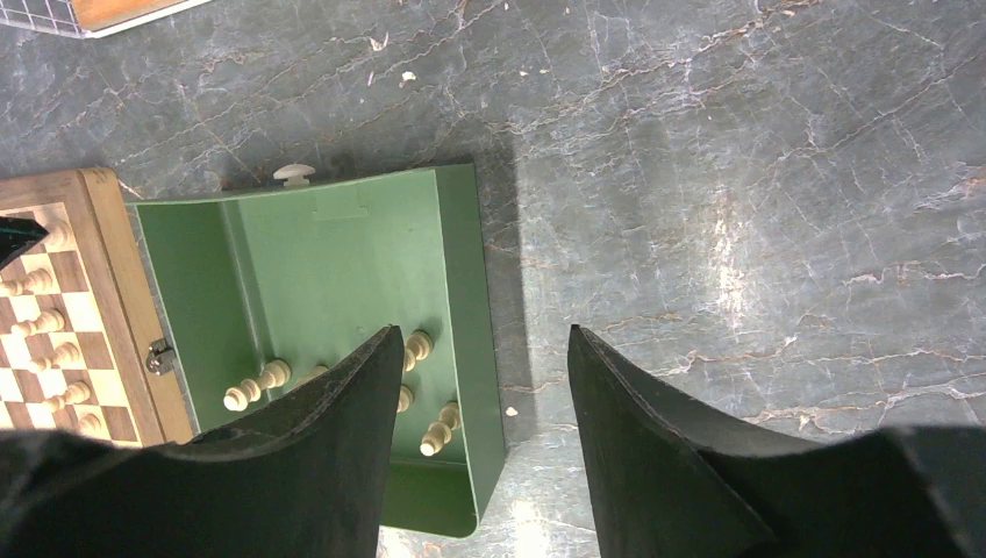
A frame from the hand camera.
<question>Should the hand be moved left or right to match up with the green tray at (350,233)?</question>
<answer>left</answer>
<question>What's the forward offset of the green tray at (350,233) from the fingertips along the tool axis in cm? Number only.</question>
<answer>13.7</answer>
